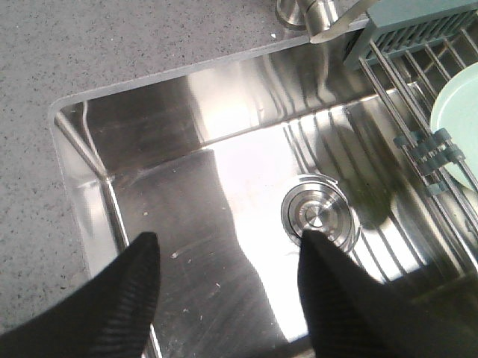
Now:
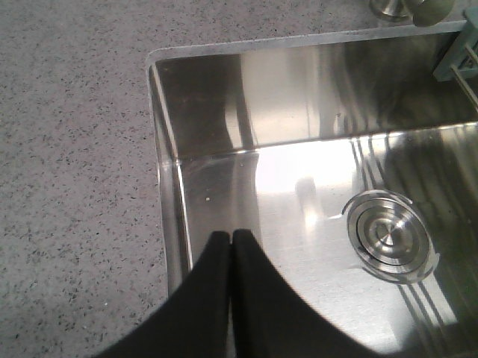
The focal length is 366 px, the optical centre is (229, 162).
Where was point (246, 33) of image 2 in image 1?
[152, 64]
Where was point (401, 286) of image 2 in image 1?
hidden
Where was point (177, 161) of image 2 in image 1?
[107, 179]
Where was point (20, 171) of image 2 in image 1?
out of view
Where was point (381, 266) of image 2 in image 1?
hidden
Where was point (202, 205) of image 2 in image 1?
[140, 220]
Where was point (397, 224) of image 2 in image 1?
[324, 206]
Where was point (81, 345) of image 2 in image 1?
out of view
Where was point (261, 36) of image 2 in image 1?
[168, 66]
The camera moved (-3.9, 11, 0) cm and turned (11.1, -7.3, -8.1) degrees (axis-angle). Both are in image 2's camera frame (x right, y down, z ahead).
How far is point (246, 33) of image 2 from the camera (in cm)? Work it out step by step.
Same point in image 1: (152, 64)
Lens distortion: small
With the camera's turn undone = (152, 64) rotated by (-11.1, 7.3, 8.1) degrees = (210, 132)
Parallax in y = 132 - 33 = 99 px
Pixels from centre = 132 - 162 = -30 px
Depth = (focal length · move down - pixels from centre · move ahead) / parallax = (366 · 11 - (-30) · 0) / 99 = (4026 - 0) / 99 = 4026 / 99 = 40.7 cm
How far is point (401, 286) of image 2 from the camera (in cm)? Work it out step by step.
Same point in image 1: hidden, so can't triangulate
Depth ≈ 47.0 cm
